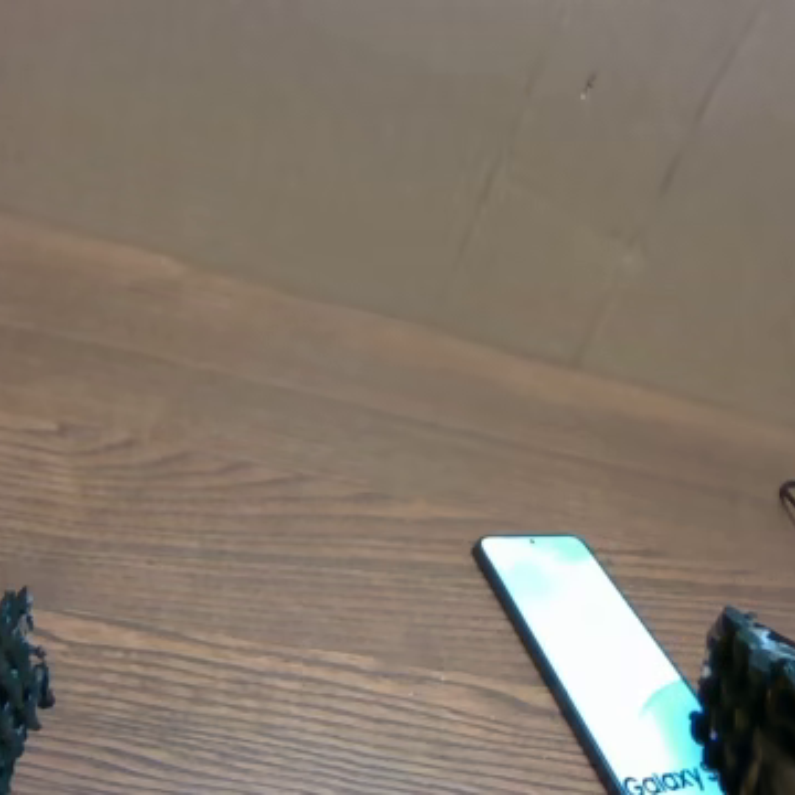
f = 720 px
If the hand keeps moving straight where it points, how far until the fingertips are level with the phone, in centimeters? Roughly is fine. Tell me briefly.
That'd be 17 centimeters.
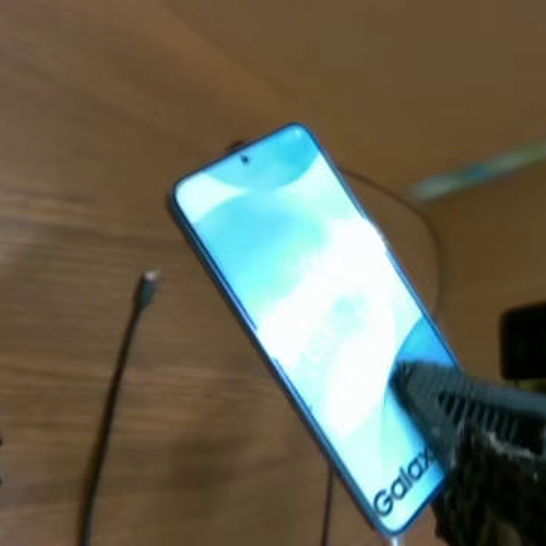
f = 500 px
If the hand keeps moving straight where it points, how far until the fingertips are level with the phone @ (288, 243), in centimeters? Roughly is fine. Tell me briefly.
That'd be 11 centimeters.
